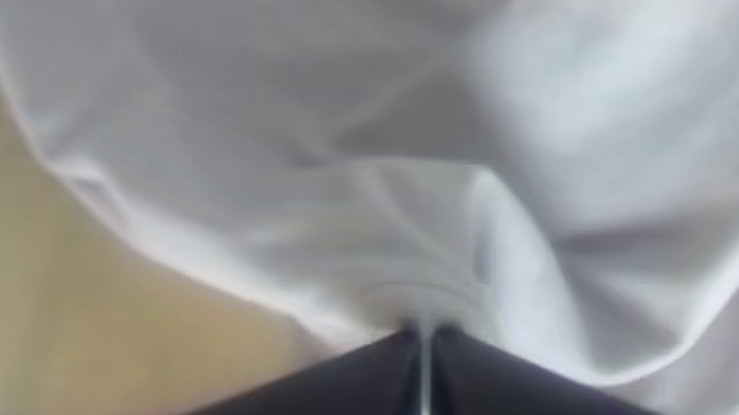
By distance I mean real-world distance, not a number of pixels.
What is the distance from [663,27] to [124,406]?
0.266 metres

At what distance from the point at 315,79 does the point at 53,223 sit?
0.190 m

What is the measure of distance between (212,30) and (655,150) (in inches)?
7.99

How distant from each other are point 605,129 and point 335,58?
115 mm

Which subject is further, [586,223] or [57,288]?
[57,288]

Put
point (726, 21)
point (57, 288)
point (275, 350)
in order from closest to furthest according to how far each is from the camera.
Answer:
point (726, 21)
point (275, 350)
point (57, 288)

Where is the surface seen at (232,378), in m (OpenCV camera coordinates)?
(-0.055, 0.068, 0.246)

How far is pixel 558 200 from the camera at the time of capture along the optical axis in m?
0.172

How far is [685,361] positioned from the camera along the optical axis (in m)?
0.157

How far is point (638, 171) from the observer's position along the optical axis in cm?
16.2

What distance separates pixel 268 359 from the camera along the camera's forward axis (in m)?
0.238

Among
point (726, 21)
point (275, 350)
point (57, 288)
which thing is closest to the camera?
point (726, 21)

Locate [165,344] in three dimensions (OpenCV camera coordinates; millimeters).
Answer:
(-90, 61, 269)

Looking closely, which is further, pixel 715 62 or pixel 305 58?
pixel 305 58

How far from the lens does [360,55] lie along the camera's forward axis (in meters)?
0.237

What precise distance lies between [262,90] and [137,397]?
0.485ft

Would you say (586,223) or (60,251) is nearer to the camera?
(586,223)

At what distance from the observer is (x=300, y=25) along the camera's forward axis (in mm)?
259

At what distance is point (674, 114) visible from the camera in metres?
0.156

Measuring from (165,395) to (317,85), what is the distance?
0.483 feet

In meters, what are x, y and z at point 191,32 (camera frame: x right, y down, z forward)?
(-0.084, -0.080, 0.285)

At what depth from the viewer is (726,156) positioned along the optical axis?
0.149 metres

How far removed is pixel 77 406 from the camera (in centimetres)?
29.0
